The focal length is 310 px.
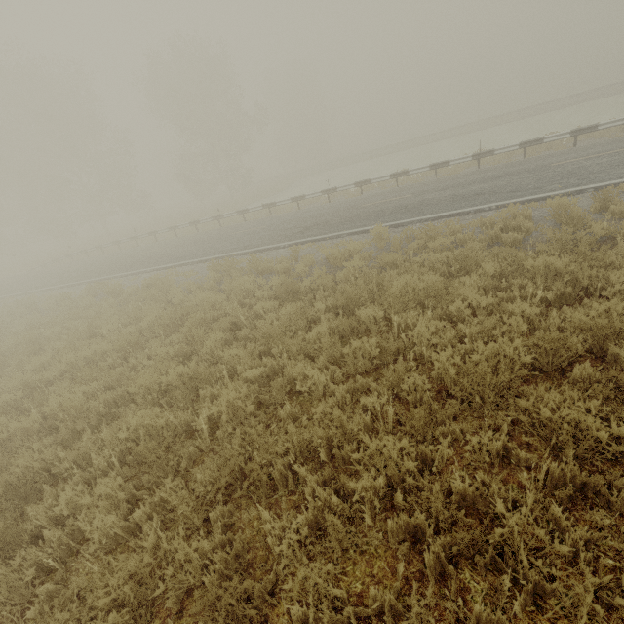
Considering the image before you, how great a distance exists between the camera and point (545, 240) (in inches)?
287

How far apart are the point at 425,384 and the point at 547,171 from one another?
11551mm

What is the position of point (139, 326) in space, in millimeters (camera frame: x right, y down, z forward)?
(-5106, 419, 9258)

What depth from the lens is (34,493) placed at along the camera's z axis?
4625mm

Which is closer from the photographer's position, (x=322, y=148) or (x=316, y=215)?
(x=316, y=215)

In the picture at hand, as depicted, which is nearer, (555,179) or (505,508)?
(505,508)

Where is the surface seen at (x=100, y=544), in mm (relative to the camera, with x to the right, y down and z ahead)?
(-2416, 2661, 3570)

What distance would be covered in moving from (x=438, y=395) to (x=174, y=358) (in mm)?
5438

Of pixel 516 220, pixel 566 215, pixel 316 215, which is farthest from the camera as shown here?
pixel 316 215

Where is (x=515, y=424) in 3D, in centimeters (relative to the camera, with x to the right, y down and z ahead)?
(240, 133, 368)

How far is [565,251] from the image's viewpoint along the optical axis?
646cm

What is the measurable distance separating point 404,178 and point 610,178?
11760 mm

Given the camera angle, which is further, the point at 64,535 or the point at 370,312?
the point at 370,312

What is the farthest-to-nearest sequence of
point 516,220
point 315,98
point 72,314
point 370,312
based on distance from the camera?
1. point 315,98
2. point 72,314
3. point 516,220
4. point 370,312

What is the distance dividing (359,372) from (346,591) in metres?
2.89

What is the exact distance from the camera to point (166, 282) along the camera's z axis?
11578mm

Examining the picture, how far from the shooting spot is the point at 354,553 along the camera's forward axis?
2.97 meters

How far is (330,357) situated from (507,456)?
2903mm

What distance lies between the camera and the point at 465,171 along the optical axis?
17.0 metres

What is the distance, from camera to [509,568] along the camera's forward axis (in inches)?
98.0

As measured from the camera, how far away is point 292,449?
3.88 metres

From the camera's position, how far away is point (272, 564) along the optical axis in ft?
10.1
